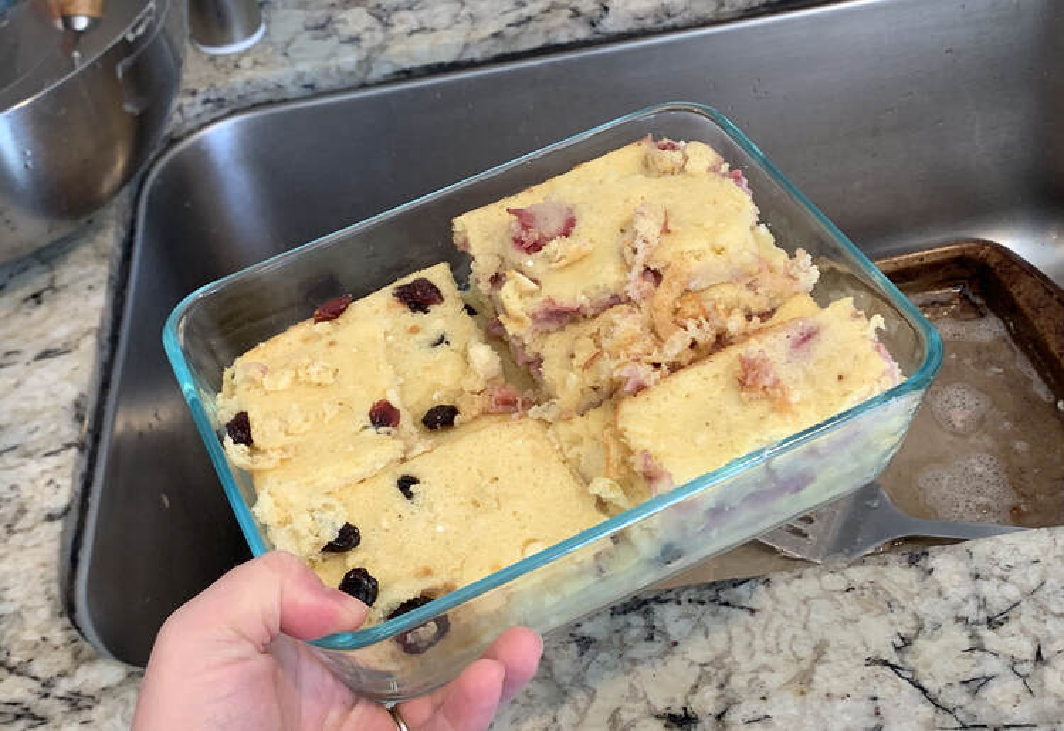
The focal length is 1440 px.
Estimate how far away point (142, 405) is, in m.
0.471
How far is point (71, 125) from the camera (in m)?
0.426
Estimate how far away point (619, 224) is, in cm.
40.4
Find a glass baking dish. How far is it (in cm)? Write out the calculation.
Location: (623, 534)
Edge pixels: (197, 426), (929, 381)
Apparent span = √((929 - 197)² + (426 - 381)²) = 733 px
Physical span ≈ 19.5 cm
Depth = focal length × physical span / apparent span = 1440 × 19.5 / 733 = 38.3 cm
